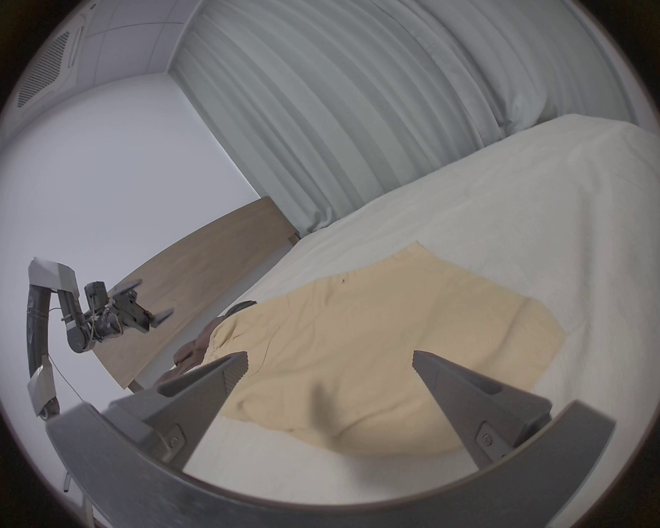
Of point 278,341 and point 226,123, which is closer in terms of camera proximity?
point 278,341

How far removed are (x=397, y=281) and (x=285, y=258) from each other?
3.188ft

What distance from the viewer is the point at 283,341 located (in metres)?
0.23

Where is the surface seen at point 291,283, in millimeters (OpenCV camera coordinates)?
(-118, 58, 556)

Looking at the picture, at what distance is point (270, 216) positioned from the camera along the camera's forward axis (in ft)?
4.36

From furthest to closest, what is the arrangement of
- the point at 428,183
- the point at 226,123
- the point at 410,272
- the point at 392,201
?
the point at 226,123
the point at 392,201
the point at 428,183
the point at 410,272

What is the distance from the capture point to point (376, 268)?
27.7 cm

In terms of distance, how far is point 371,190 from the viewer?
40.96 inches

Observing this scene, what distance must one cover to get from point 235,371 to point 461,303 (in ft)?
0.55

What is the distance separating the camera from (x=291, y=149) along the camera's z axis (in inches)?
41.40

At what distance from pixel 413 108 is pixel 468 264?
3.207 feet

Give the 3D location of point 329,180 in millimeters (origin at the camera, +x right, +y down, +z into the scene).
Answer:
(6, -557, 1124)

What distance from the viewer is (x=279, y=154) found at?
3.668 ft

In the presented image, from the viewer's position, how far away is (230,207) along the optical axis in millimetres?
1183

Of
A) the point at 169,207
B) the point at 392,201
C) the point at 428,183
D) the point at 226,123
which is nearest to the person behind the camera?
the point at 428,183

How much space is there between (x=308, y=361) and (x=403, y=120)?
1.07 meters

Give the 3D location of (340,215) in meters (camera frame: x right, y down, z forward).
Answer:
(0.078, -0.344, 1.227)

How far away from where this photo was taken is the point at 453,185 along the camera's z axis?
426 millimetres

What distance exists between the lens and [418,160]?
815mm

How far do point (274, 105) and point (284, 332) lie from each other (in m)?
1.37

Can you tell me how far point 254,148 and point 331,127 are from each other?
629mm

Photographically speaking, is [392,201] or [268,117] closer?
[392,201]
